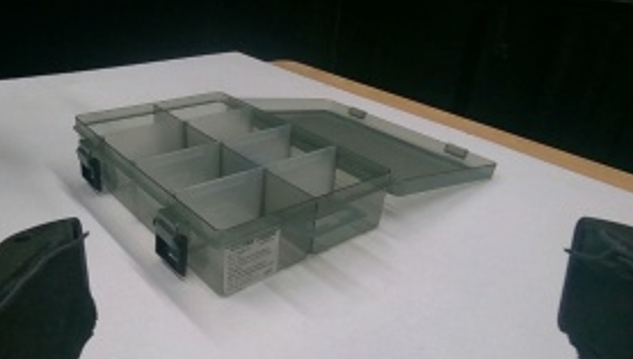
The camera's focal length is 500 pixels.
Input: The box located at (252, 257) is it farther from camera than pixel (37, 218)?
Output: no
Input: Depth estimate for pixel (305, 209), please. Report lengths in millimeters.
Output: 264 mm.
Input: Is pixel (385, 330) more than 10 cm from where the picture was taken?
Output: yes
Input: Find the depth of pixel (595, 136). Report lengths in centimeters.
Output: 169.0 cm from the camera.
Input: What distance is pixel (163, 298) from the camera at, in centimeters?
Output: Pixel (163, 298) sits about 24.4 cm away.
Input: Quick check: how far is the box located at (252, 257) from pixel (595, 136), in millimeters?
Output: 1724 mm or so.
